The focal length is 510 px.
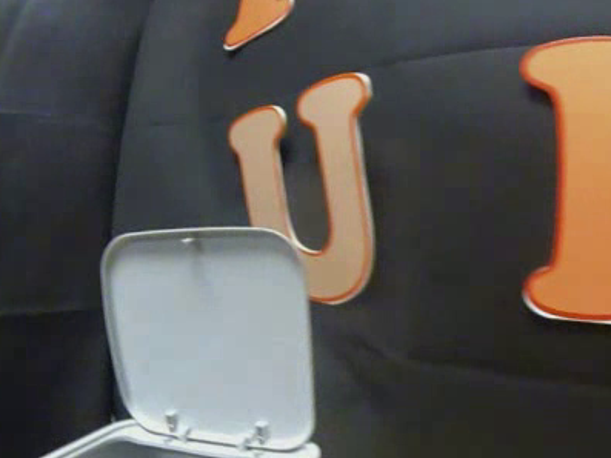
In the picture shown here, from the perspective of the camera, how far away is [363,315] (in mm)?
600

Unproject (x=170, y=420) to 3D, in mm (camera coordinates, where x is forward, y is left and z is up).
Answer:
(413, 134, -190)

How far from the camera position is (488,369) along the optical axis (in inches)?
19.13

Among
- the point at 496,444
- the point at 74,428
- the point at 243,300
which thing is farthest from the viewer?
the point at 74,428

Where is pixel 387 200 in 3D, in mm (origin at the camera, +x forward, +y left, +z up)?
(573, -94, 39)

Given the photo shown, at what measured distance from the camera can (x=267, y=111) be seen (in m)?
0.700

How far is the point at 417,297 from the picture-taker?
1.789ft

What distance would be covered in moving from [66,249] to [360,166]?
635 mm

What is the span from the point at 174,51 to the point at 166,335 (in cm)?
72.9

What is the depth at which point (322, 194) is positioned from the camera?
629mm

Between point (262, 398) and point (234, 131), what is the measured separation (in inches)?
19.68

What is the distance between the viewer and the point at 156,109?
93.9cm

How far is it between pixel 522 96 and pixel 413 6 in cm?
21.2

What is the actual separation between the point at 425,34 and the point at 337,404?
0.564m

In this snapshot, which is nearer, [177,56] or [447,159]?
[447,159]

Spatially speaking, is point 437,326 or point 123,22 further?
point 123,22

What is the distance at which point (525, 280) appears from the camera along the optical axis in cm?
45.6

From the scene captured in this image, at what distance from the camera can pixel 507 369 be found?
470 mm

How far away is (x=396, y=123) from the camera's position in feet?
1.855

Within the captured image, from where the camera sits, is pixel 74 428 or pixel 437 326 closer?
pixel 437 326

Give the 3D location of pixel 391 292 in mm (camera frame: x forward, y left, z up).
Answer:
(571, -102, -85)

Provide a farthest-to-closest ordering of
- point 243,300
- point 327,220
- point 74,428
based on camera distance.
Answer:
point 74,428 → point 327,220 → point 243,300

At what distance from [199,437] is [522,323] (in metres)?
0.345
